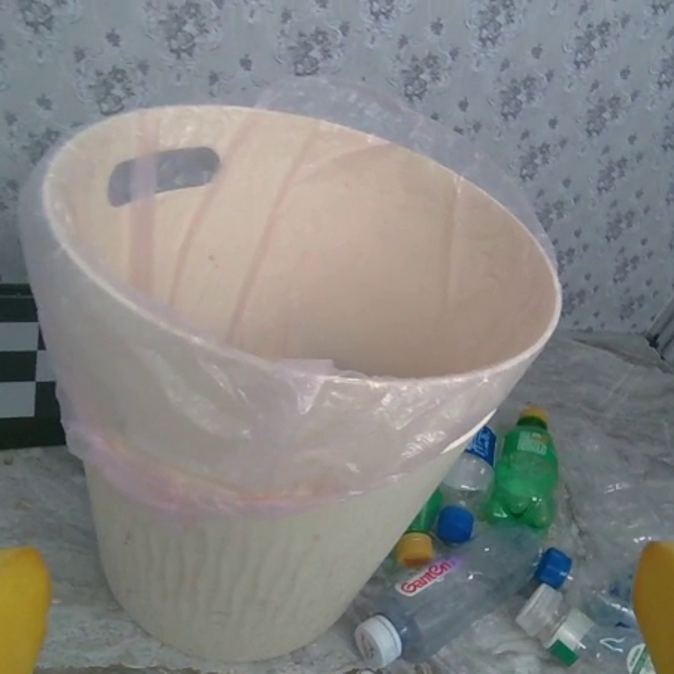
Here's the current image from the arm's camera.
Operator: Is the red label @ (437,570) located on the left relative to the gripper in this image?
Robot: No.
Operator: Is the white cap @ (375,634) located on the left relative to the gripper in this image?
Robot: No.
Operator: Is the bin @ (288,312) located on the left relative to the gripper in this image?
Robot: Yes.
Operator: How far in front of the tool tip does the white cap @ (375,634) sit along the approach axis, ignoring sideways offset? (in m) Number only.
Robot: 0.22
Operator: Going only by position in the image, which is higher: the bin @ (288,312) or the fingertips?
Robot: The bin @ (288,312).
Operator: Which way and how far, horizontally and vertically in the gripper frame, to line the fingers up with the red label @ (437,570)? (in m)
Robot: 0.08 to the right, 0.27 down
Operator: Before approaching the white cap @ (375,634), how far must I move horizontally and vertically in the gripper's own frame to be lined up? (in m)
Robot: 0.03 to the right, 0.28 down
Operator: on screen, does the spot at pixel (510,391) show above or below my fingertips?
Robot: Above.
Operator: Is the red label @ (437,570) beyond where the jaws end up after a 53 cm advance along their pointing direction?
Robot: No.
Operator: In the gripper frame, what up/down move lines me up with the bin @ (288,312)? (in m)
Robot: 0.10 down
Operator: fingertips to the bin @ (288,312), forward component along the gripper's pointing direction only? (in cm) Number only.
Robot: 39
